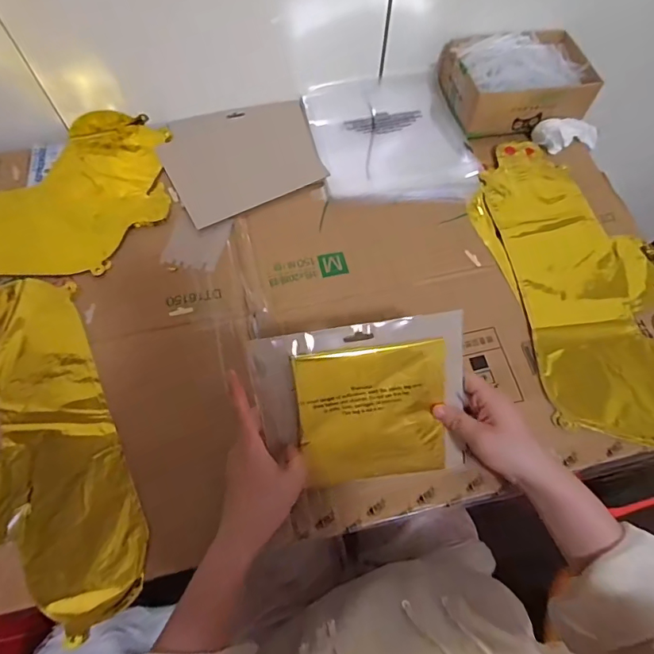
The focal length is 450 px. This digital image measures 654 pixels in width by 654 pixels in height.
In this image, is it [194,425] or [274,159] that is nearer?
[194,425]

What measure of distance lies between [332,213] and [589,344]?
35.2 centimetres

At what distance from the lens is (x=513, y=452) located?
0.407 m

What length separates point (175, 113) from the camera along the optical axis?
685 millimetres

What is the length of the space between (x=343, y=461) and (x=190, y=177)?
442 millimetres

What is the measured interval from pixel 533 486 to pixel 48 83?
2.407 ft

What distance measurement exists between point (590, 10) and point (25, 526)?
1494mm

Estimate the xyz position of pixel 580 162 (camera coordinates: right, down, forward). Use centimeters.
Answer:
(36.3, -23.5, 64.6)

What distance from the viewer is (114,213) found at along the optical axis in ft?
1.930

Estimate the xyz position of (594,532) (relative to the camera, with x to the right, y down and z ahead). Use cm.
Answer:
(23.4, 18.0, 39.6)

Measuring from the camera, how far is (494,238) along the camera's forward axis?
23.10 inches

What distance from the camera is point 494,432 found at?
410 mm

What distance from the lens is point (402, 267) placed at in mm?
567

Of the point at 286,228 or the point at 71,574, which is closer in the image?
the point at 71,574

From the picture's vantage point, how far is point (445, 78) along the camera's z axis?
67.8 cm

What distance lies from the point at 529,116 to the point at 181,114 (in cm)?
51.5

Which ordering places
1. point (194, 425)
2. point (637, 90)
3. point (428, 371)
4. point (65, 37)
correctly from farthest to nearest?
1. point (637, 90)
2. point (65, 37)
3. point (194, 425)
4. point (428, 371)

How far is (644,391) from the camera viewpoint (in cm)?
51.8

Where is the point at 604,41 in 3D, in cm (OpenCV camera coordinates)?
(69.0, -71.0, 112.5)

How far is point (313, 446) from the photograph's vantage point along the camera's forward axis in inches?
17.18

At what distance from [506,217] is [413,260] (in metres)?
0.148

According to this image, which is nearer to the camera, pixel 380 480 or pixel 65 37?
pixel 380 480

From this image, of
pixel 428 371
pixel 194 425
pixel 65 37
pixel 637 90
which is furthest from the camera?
pixel 637 90
